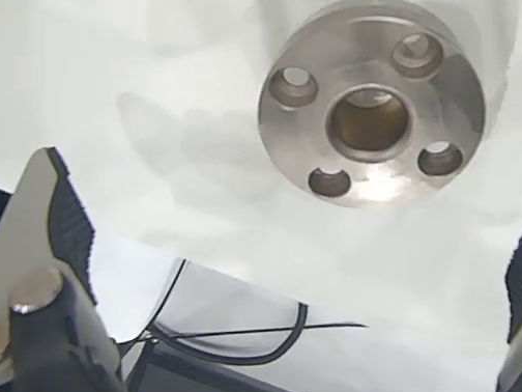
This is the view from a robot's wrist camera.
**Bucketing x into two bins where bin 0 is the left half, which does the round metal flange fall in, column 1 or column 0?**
Column 1.

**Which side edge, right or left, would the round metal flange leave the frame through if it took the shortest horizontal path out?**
Right.

